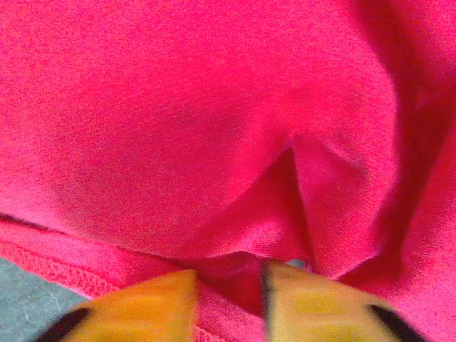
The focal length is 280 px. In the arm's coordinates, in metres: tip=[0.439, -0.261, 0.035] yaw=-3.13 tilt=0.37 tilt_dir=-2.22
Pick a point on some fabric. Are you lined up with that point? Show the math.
Fabric: pixel (216, 137)
Where the gripper would land: (221, 259)
Offset right in the picture ≈ -0.001 m
Offset up in the picture ≈ 0.045 m
Picture right, in the arm's axes = (cos(yaw), sin(yaw)) = (cos(-3.13), sin(-3.13)) = (-1.000, -0.012)
Picture up, in the arm's axes = (-sin(yaw), cos(yaw)) = (0.012, -1.000)
Move = offset right × picture right + offset up × picture up = -0.001 × (-1.000, -0.012) + 0.045 × (0.012, -1.000) = (0.002, -0.045) m
Goal = tip + move = (0.439, -0.261) + (0.002, -0.045) = (0.441, -0.306) m
Distance to move = √(0.002² + (-0.045)²) = 0.045 m
Lined up (within 0.02 m)? 0.045 ≥ 0.02, so no
